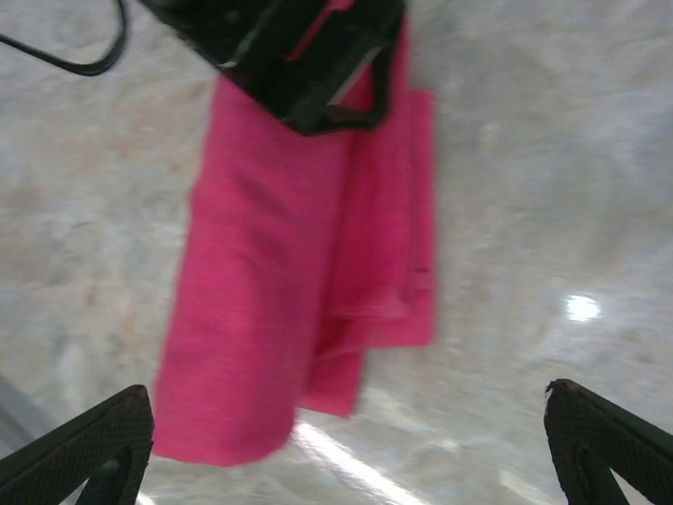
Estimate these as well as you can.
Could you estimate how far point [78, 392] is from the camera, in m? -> 0.316
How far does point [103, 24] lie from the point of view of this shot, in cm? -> 34.5
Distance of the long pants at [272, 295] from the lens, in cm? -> 18.5
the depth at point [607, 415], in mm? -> 74
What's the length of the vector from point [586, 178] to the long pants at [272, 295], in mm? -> 186
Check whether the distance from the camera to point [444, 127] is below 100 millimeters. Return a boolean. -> False
